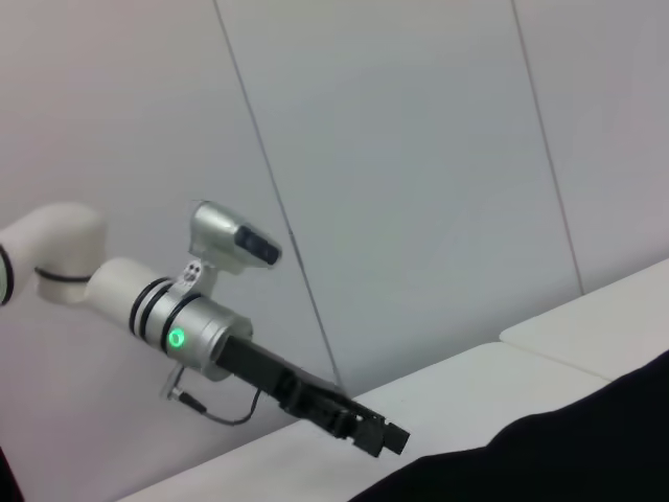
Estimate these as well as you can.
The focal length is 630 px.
- distance camera to the surface at <278, 243>: 33.3 inches
- distance camera to the surface at <43, 311>: 30.4 inches
- distance camera to the surface at <410, 27>: 33.0 inches
- distance camera to the surface at <347, 356>: 35.4 inches
- distance camera to the surface at <333, 267>: 34.4 inches
- distance camera to the surface at <98, 375>: 31.5 inches
- spatial distance the surface at <98, 375> to the surface at <347, 356>: 12.9 inches
- the surface at <352, 369> distance from lens: 35.6 inches
